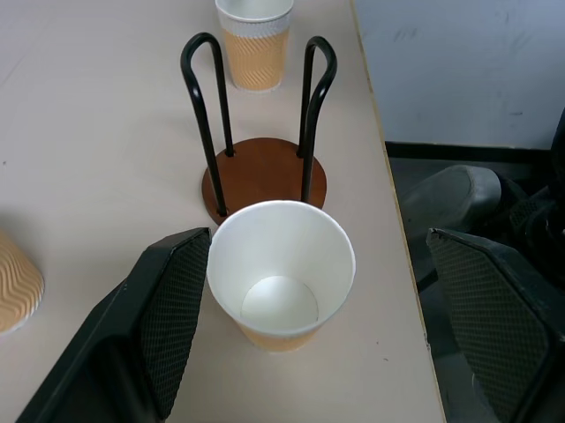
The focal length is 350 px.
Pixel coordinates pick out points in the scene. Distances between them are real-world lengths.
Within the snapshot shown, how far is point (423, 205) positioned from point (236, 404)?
0.36m

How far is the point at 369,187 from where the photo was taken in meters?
0.30

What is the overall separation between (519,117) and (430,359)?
1067 millimetres

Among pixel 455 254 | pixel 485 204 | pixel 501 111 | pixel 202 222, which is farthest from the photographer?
pixel 501 111

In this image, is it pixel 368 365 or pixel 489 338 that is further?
pixel 368 365

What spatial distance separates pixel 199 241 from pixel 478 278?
69 millimetres

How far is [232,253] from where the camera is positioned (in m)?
0.20

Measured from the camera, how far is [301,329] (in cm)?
15.6

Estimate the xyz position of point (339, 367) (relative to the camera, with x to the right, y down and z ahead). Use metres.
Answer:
(0.037, 0.100, 0.225)

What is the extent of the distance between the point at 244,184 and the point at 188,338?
0.22 m

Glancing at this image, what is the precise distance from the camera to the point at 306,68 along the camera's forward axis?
0.24 m

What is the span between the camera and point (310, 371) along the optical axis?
0.22m

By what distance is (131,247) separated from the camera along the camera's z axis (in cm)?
26.9

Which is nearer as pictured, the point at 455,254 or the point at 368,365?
the point at 455,254

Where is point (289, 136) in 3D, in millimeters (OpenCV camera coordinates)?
(6, -74, 333)

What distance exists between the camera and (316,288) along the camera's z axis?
24.1 cm

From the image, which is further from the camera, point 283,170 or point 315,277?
point 283,170

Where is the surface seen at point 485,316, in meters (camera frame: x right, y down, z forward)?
(0.045, 0.023, 0.076)

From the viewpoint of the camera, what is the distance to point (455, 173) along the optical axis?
17.30 inches

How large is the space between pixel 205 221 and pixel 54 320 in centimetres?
12.5

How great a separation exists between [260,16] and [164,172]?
18.1cm

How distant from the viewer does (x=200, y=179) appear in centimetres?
30.5

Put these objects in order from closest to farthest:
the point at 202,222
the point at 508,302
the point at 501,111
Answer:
the point at 508,302, the point at 202,222, the point at 501,111
